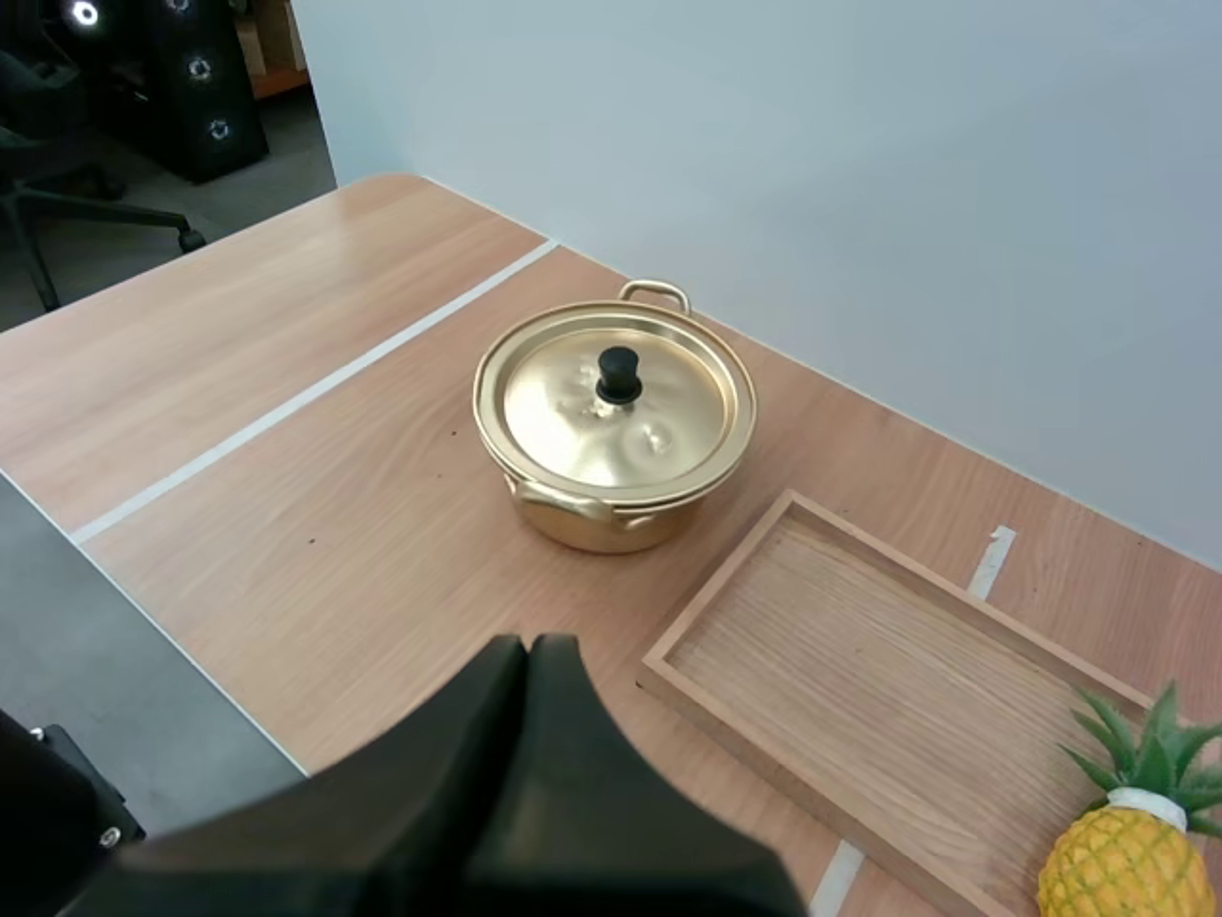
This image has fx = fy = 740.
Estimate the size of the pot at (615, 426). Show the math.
Physical size ≈ 16.8 cm
Edge pixels: (565, 306), (677, 532)
Size in the image = √((677 - 565)² + (532 - 306)²) = 252 px
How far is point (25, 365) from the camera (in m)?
0.530
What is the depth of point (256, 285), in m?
0.615
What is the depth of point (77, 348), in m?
0.547
